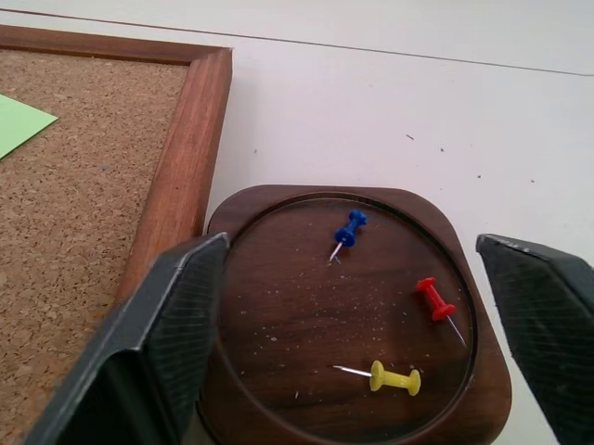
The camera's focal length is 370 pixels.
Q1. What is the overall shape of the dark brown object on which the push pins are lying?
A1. Square with rounded corners

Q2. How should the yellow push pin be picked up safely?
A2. It should be grasped by its yellow head, keeping clear of the sharp point.

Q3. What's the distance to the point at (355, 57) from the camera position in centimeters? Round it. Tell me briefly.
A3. Maybe 24 centimetres.

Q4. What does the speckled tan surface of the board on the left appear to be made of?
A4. It appears to be made of cork.

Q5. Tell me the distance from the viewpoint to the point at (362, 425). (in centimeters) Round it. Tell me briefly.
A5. Close to 10 centimetres.

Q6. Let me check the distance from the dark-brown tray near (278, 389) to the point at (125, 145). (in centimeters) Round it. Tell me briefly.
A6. approx 11 centimetres

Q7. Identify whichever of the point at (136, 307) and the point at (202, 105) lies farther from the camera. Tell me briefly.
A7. Looks like the point at (202, 105).

